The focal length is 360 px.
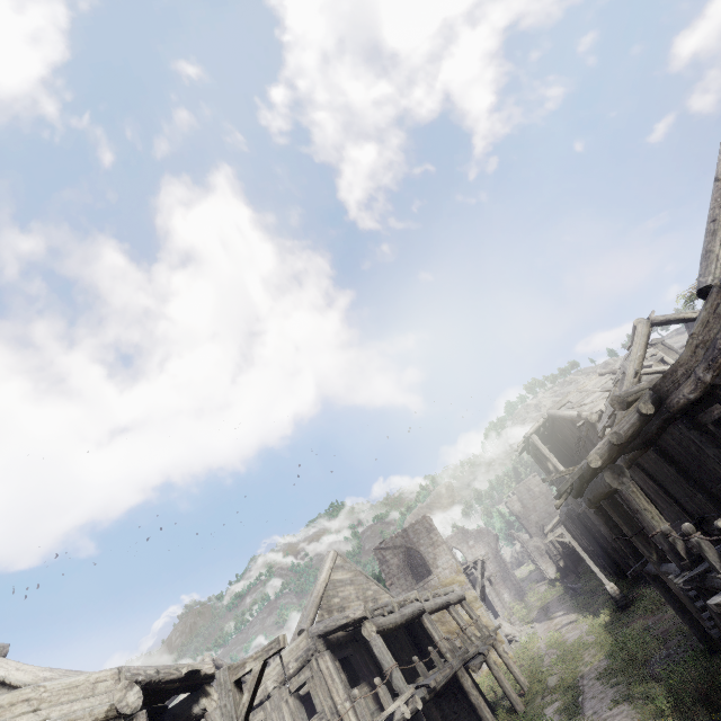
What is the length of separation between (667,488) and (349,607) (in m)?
13.2

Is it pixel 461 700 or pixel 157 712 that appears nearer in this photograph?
pixel 157 712

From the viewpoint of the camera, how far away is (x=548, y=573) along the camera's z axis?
4625cm

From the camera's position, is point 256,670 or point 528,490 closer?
point 256,670

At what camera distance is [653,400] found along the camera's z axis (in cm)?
895

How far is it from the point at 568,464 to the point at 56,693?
1225 inches

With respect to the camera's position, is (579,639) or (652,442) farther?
(579,639)

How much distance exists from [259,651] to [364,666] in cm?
974

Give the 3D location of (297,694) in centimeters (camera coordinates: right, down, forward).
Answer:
(-216, 1156, 1248)

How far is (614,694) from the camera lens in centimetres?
1065

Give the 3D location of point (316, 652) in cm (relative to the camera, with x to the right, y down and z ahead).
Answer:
(-154, 1009, 1244)

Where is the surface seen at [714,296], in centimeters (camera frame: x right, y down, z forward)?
(560, -101, 570)

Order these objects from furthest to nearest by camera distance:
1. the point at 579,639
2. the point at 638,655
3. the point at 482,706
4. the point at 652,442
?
the point at 579,639 → the point at 482,706 → the point at 638,655 → the point at 652,442

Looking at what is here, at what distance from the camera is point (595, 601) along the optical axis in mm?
25391

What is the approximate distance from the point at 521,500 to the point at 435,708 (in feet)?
138

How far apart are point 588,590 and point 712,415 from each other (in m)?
31.1

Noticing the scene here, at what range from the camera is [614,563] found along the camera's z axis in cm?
2672

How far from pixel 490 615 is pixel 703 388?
96.0 feet

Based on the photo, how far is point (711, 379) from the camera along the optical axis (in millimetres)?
6742

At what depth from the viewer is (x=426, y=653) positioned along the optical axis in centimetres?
1789

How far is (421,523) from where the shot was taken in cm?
3228

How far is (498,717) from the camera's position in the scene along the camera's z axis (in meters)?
16.3

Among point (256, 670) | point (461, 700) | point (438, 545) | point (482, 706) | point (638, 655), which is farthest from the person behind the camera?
point (438, 545)
